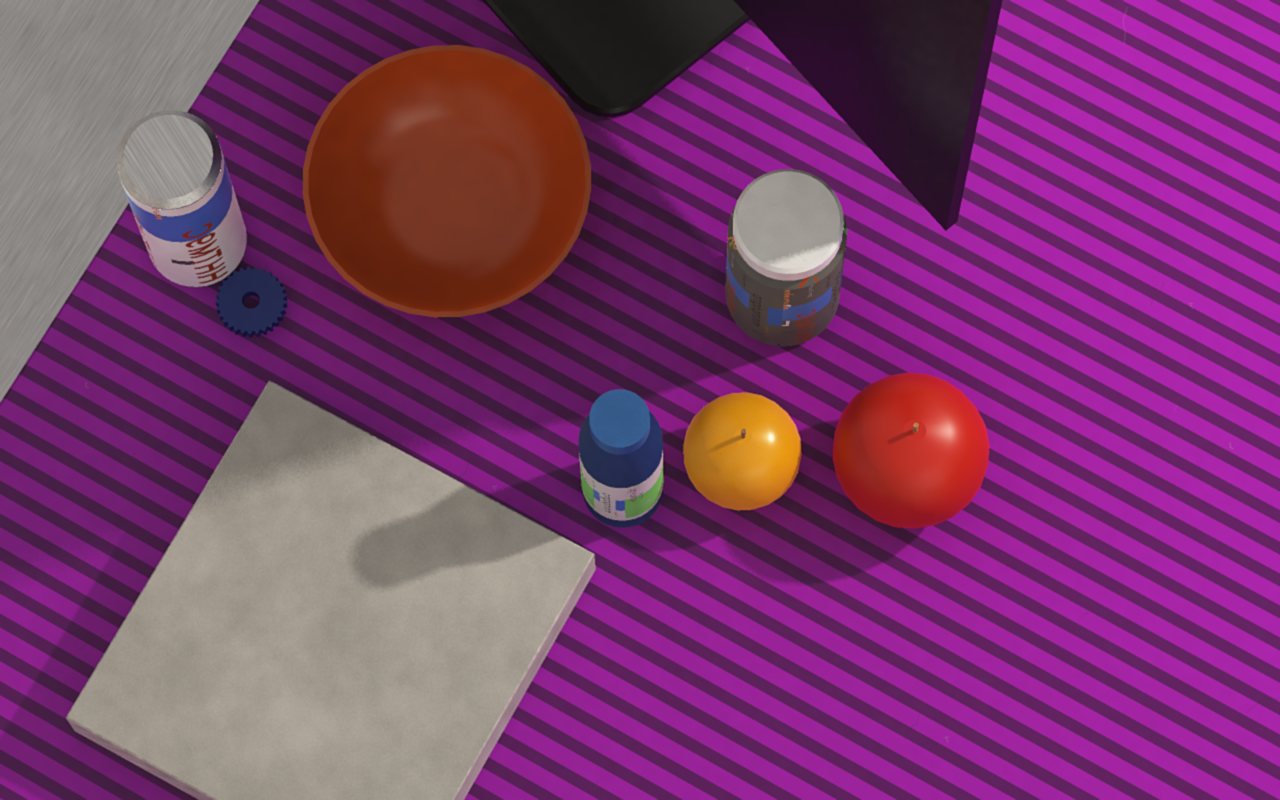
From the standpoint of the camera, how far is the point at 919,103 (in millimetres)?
1983

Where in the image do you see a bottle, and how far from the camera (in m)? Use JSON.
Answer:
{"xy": [621, 460], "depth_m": 2.034}

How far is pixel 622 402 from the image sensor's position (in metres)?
2.020

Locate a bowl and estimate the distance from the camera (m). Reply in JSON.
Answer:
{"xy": [446, 181], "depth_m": 2.189}

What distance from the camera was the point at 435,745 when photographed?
81.50 inches

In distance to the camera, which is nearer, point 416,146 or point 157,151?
point 157,151

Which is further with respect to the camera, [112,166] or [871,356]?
[112,166]

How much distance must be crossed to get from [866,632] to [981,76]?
357 mm

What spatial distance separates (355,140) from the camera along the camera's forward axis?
2.179 m

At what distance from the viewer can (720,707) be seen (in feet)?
6.921

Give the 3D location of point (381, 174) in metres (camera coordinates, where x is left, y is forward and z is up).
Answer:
(0.139, 2.189, 0.121)

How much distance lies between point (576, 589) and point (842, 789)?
17.1cm

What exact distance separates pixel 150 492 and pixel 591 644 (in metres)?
0.246

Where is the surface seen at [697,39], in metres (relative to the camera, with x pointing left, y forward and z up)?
(-0.031, 2.204, 0.195)

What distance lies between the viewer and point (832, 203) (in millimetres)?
2058

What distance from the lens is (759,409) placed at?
2.101 meters

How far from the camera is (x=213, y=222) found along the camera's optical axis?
82.44 inches

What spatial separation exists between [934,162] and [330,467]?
35.2 centimetres

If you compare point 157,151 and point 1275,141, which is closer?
point 157,151
